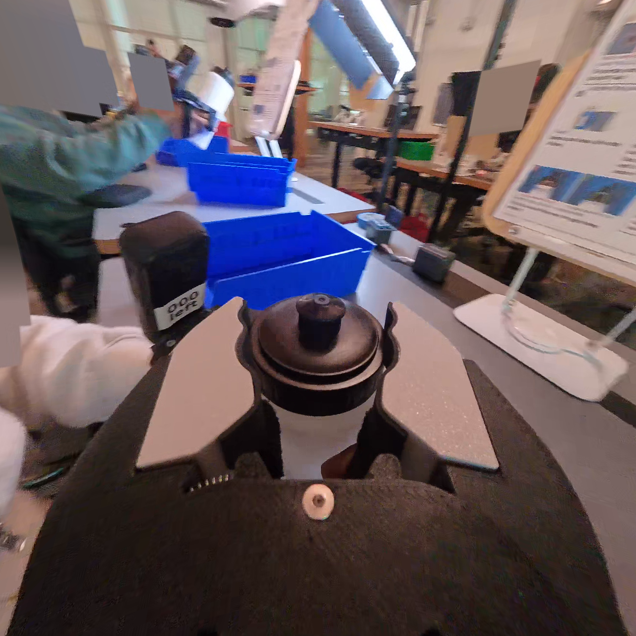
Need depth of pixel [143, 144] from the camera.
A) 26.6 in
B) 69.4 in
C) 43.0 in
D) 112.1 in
A)
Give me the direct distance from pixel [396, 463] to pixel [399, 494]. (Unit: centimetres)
0.9 cm
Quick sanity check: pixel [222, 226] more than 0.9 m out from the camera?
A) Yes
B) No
B)
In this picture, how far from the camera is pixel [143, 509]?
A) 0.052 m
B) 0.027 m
A)
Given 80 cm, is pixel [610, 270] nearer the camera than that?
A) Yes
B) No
A)
